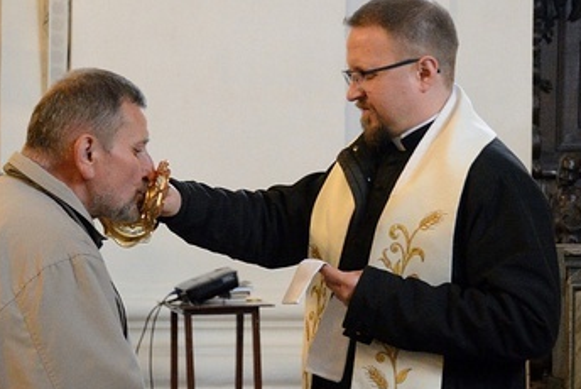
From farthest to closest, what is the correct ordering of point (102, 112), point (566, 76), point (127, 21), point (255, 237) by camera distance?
1. point (566, 76)
2. point (127, 21)
3. point (255, 237)
4. point (102, 112)

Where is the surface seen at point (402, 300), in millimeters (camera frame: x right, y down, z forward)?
(209, 196, 3007)

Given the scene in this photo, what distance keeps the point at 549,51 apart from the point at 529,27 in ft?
1.00

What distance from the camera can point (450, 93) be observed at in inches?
130

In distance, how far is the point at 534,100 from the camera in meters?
8.37

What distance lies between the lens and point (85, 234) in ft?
9.09

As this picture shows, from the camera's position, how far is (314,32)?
23.4 feet

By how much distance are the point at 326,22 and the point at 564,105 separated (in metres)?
1.81

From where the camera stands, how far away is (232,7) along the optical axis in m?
7.06

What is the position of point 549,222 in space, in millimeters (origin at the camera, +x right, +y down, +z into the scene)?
(502, 54, 3127)

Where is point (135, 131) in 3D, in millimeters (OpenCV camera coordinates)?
(-269, -111, 2846)

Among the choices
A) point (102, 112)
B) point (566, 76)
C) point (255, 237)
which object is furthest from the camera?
point (566, 76)

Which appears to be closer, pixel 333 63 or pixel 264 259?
pixel 264 259

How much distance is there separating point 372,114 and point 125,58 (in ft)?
12.6

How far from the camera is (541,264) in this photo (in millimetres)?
3026

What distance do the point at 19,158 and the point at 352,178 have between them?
0.84m

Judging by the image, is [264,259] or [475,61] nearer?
[264,259]

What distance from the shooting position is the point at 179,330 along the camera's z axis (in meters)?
6.99

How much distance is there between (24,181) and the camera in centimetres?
279

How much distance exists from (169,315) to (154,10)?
1.30 metres

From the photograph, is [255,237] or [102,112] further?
[255,237]

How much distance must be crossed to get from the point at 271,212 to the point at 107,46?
3.51 metres

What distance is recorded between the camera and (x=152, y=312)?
685cm
